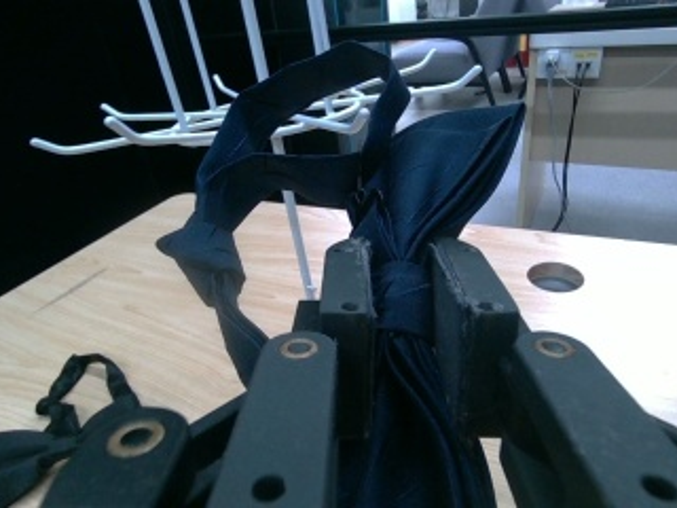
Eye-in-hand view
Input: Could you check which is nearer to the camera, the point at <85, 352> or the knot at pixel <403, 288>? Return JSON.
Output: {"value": "knot at pixel <403, 288>"}
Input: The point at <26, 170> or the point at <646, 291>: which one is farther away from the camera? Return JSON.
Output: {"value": "point at <26, 170>"}
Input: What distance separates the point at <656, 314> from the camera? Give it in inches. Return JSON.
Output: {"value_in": 14.0}
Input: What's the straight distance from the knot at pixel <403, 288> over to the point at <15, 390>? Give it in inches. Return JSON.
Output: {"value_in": 16.3}
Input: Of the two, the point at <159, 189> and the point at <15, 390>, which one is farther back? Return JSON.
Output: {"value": "point at <159, 189>"}
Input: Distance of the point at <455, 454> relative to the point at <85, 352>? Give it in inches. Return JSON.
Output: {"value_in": 16.4}
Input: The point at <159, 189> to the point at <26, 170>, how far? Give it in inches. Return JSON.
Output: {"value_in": 15.4}
